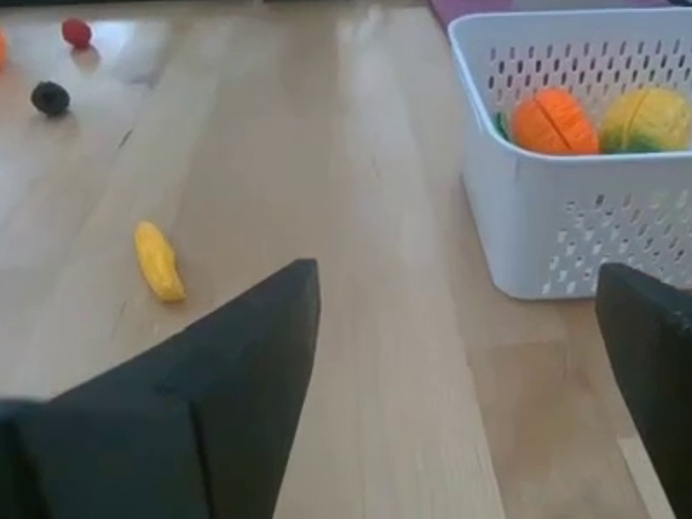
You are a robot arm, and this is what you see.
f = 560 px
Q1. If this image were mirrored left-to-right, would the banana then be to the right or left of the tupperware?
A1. Right

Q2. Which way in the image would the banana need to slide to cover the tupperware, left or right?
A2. Right

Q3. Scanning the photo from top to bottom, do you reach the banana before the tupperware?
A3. No

